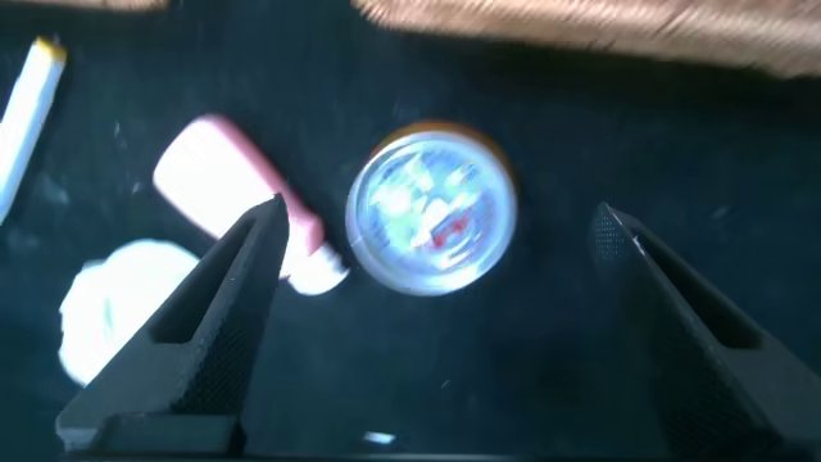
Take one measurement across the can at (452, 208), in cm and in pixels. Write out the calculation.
Real size ≈ 6.1 cm
Edge pixels: (347, 208), (516, 208)
Size in the image = 516 - 347 = 169 px
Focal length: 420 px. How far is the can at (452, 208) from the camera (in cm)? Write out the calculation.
Distance from the camera = focal length × real size / size in the image = 420 × 6.1 / 169 = 15.2 cm
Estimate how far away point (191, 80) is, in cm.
23.9
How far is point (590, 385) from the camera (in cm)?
25.6
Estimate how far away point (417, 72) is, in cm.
22.0
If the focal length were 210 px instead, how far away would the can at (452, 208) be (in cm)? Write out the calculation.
Distance from the camera = focal length × real size / size in the image = 210 × 6.1 / 169 = 7.6 cm
